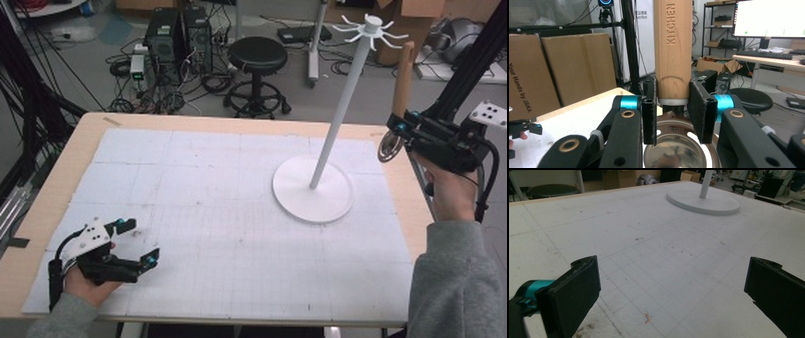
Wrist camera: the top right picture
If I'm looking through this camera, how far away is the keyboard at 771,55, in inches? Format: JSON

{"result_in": 48.9}

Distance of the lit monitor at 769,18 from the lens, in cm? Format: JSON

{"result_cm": 129.7}

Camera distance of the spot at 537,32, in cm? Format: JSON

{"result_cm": 114.2}

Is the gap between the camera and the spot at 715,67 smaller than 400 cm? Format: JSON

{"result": true}

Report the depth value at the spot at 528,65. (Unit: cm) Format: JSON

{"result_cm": 159.0}

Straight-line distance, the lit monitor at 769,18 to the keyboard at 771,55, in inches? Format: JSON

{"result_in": 13.2}

